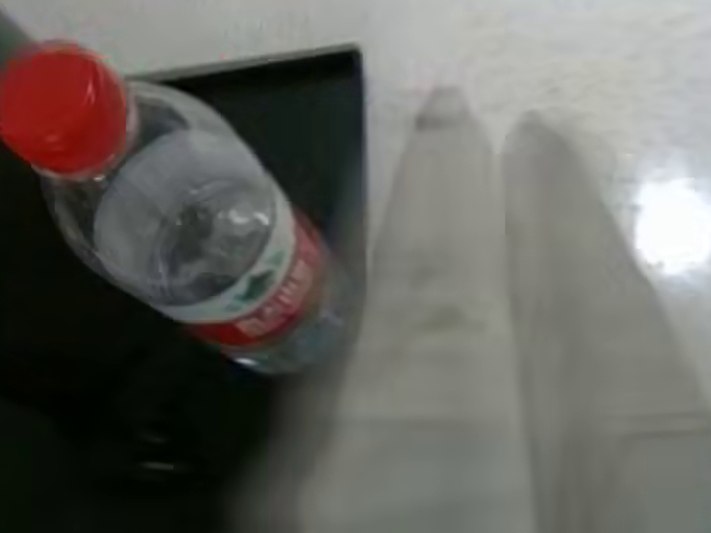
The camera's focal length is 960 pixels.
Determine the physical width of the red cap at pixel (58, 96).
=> 1.4 in
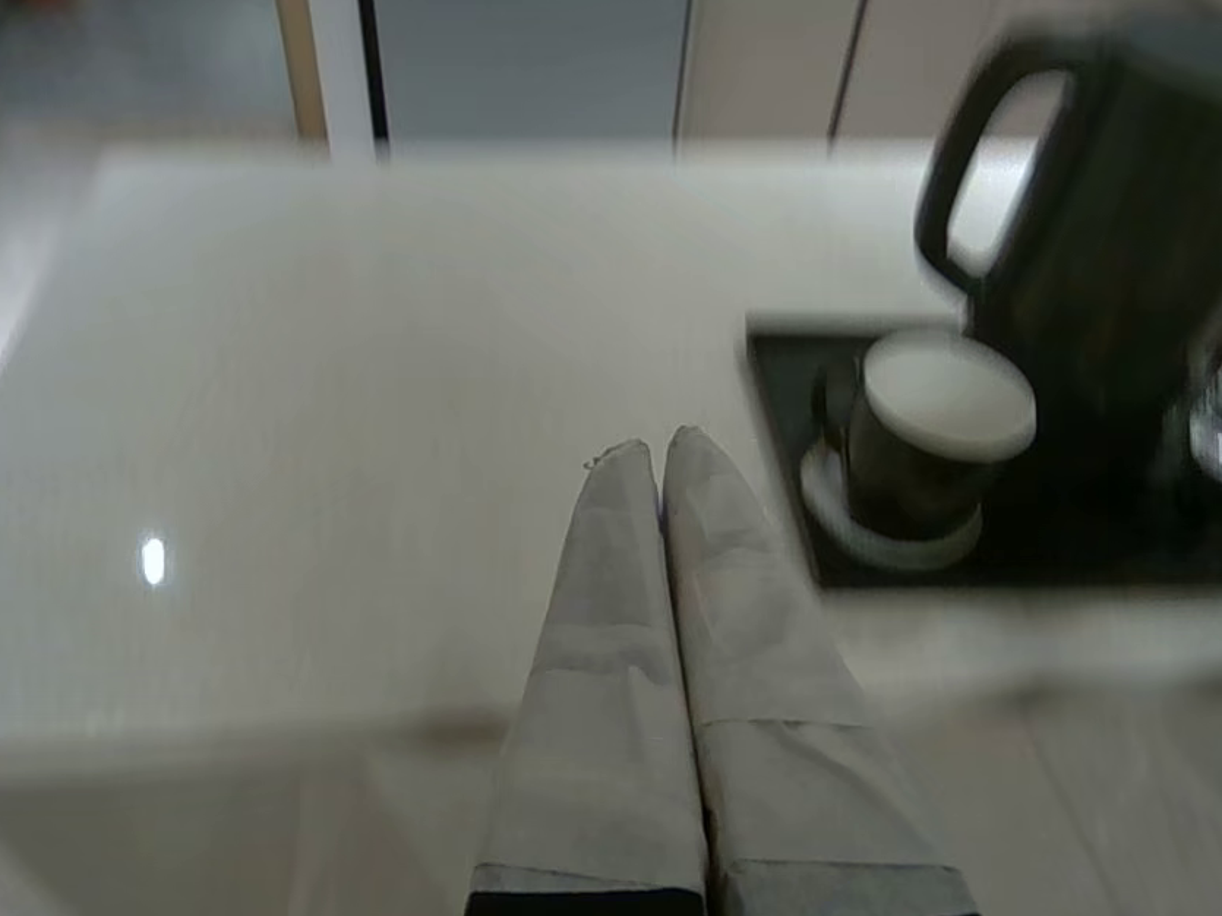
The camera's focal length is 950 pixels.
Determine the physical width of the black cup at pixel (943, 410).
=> 4.1 in
